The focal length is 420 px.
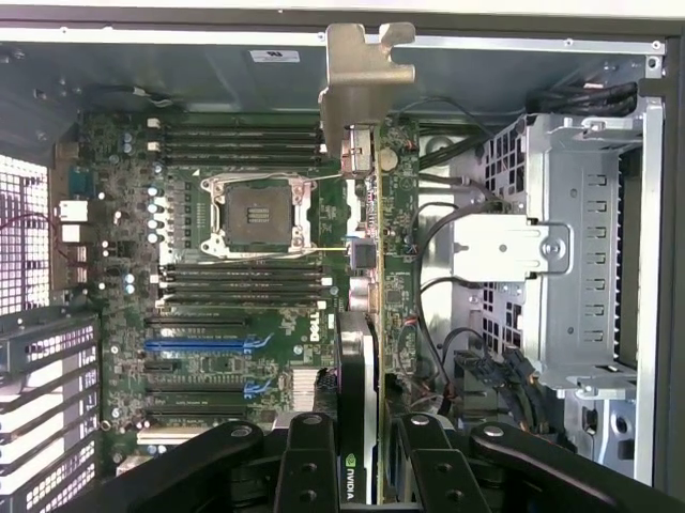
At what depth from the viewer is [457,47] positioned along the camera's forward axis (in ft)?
0.762

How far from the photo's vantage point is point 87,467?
0.357m

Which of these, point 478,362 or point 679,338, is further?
point 478,362

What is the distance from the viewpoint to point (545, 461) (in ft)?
0.288

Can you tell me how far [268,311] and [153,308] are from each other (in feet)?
0.338

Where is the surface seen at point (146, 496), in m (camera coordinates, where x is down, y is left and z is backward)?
(0.043, 0.036, -0.076)

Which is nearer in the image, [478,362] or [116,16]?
[116,16]

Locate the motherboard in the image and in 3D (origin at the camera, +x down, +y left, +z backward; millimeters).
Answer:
[213,311], at (45, 115, -377)

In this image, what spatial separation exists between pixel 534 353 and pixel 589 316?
4.8cm

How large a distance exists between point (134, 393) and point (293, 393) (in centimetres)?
14.5

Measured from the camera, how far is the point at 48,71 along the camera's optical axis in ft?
0.916

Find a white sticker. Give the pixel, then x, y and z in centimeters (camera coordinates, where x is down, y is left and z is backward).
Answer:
(275, 56), at (-13.0, 4.2, -26.5)

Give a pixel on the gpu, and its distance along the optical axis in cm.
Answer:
(356, 406), 13.6 cm

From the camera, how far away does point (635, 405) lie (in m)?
0.261

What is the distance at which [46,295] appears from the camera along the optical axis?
0.334m

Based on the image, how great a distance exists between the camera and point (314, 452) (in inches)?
3.48

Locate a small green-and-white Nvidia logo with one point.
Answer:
(350, 477)

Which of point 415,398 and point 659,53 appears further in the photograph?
point 415,398

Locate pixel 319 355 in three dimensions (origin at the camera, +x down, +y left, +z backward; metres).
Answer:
(0.085, 0.020, -0.381)

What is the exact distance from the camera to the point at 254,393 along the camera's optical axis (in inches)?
14.81

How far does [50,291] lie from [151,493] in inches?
12.99
